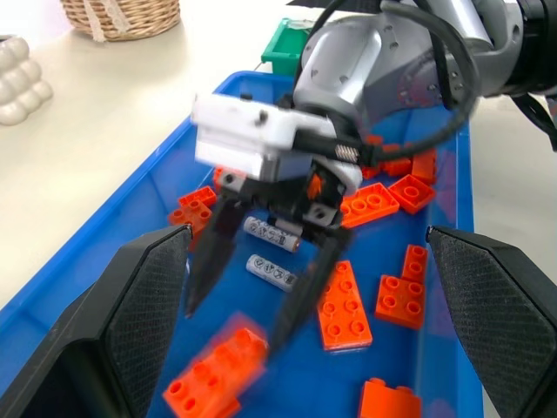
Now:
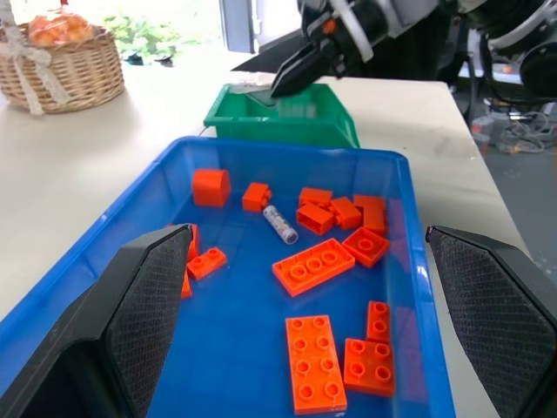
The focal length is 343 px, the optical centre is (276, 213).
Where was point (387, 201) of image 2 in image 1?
[439, 152]
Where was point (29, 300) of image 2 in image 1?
[106, 208]
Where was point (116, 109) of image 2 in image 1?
[171, 39]
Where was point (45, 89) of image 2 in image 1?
[107, 15]
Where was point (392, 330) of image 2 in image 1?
[427, 272]
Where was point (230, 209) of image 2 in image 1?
hidden
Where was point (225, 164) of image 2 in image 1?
[279, 99]
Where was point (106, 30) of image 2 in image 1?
out of view
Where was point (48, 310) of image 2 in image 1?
[120, 218]
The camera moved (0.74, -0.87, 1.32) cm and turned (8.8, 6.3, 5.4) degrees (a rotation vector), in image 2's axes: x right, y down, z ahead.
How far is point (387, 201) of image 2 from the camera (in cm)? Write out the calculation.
Match in image 1: (439, 152)
Lens distortion: small
Corrected for the turn = (439, 152) rotated by (-8.8, -6.3, -5.4) degrees = (389, 194)
Shift in y = 194 - 201 = -7 px, too small to triangulate
Estimated depth ≈ 31.4 cm
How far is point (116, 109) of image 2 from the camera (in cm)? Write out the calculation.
Match in image 1: (171, 39)
Lens distortion: small
Corrected for the turn = (171, 39) rotated by (-8.8, -6.3, -5.4) degrees = (123, 107)
Shift in x = 123 - 116 = 7 px, too small to triangulate
Estimated depth ≈ 57.5 cm
